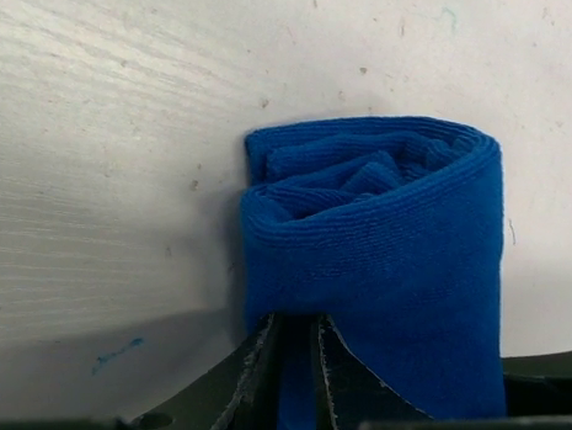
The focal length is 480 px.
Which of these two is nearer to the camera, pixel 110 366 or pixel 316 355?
pixel 316 355

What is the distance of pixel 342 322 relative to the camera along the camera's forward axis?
14.3cm

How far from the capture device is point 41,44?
11.6 centimetres

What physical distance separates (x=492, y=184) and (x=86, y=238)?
11.7 cm

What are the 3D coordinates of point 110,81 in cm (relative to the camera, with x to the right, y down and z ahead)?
(-4.5, -3.4, 12.7)

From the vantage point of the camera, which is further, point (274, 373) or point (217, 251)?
point (217, 251)

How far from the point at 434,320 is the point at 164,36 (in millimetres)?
115

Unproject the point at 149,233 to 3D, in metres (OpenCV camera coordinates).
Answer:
(-0.039, 0.005, 0.140)

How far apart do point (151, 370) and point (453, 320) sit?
0.314 feet

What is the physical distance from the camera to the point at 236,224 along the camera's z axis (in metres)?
0.16

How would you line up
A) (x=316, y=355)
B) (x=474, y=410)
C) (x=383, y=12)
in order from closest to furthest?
(x=316, y=355), (x=474, y=410), (x=383, y=12)

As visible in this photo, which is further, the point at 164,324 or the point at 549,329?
the point at 549,329

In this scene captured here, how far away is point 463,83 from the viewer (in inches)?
9.30

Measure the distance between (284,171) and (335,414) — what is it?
94 mm

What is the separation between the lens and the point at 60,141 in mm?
122

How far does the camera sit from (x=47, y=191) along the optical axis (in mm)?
121

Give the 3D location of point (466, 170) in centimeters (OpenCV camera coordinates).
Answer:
(5.3, -1.3, 13.7)

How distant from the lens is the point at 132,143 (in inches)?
5.24

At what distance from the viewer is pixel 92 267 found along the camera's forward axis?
0.431 ft

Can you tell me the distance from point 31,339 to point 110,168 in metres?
0.05

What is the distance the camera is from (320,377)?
0.299ft

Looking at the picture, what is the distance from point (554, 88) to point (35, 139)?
314 mm

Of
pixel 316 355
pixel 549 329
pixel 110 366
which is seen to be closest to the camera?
pixel 316 355
